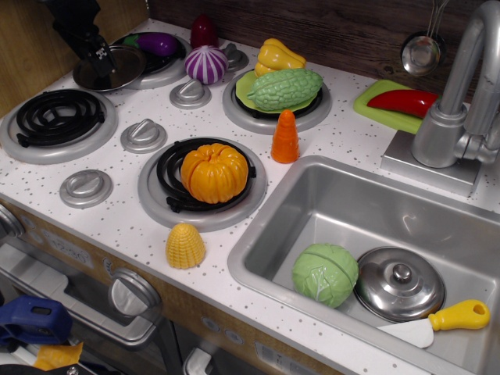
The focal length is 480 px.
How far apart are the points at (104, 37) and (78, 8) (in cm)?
4.0
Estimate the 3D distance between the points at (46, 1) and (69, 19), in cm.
3.3
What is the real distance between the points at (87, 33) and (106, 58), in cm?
4.5
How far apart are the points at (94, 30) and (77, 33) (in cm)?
2.1
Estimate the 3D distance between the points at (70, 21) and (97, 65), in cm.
5.4
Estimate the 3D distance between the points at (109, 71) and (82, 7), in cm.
7.9
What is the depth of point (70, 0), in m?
0.519
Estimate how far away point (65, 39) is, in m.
0.585
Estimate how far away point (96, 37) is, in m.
0.523
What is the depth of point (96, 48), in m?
0.540
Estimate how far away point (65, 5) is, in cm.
51.7
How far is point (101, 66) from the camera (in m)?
0.559
